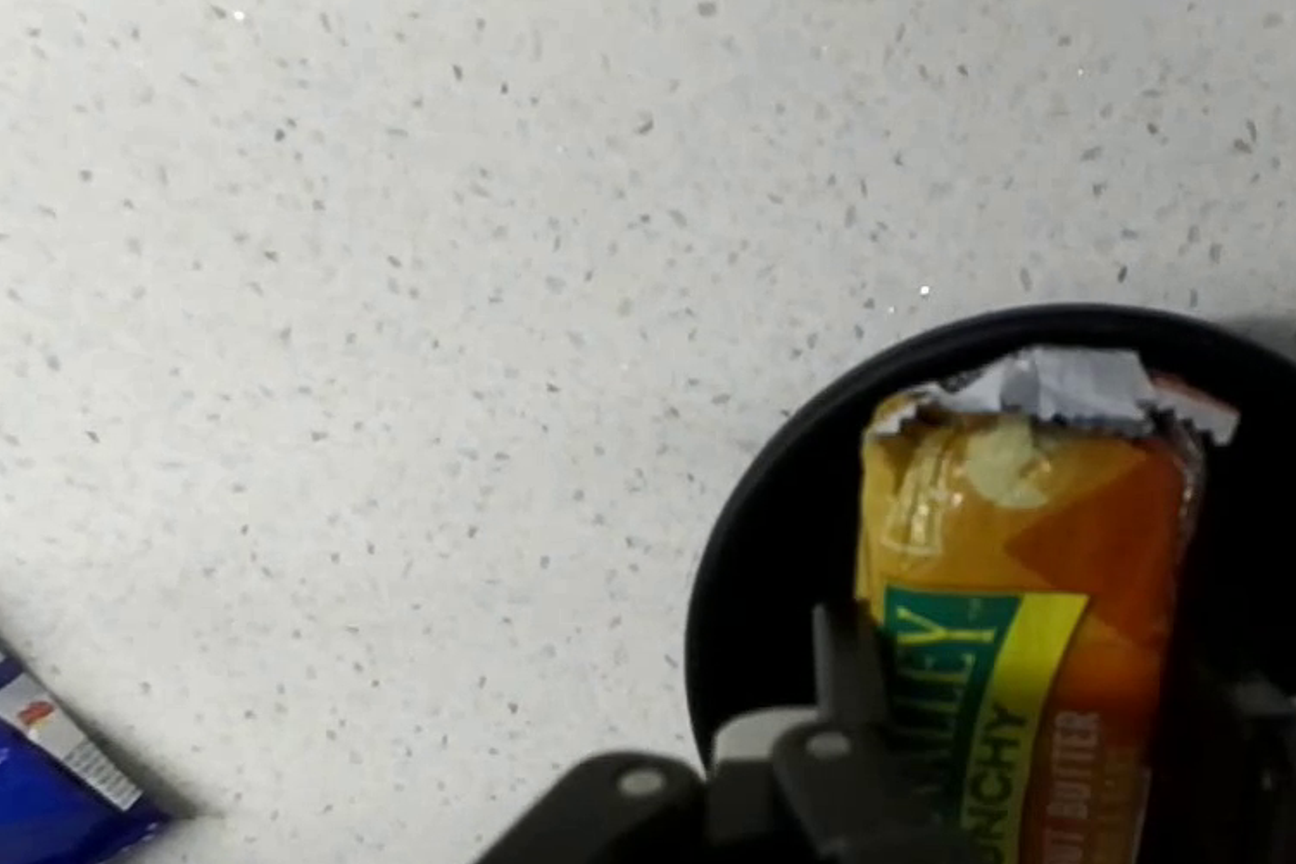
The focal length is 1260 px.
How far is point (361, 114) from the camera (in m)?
0.242
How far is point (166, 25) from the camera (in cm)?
24.0
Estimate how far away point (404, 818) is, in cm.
30.0
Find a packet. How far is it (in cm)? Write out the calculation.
Pixel: (1029, 499)
Edges: (862, 600), (1162, 666)
Span in pixels = sqrt((1162 - 862)**2 + (666 - 600)**2) = 307 px
Actual span ~ 3.8 cm
Distance from the camera = focal length * actual span / span in pixels = 1260 * 3.8 / 307 = 15.6 cm
